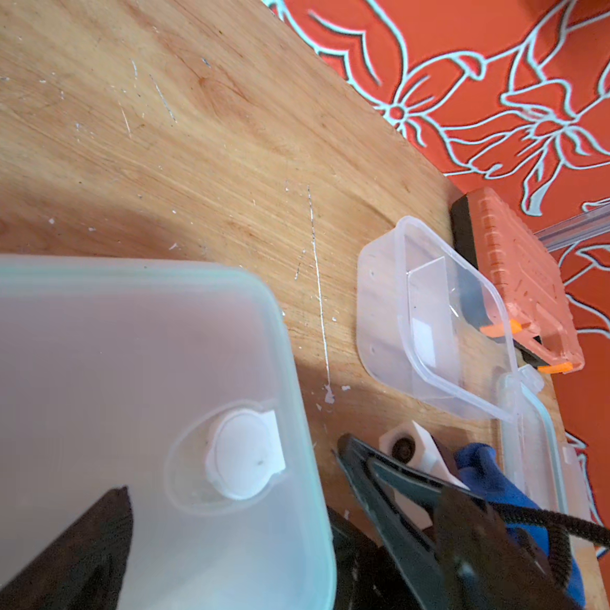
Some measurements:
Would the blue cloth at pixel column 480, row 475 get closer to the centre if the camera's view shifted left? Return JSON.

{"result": "no"}

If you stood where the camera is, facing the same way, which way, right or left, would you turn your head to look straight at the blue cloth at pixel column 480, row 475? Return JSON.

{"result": "right"}

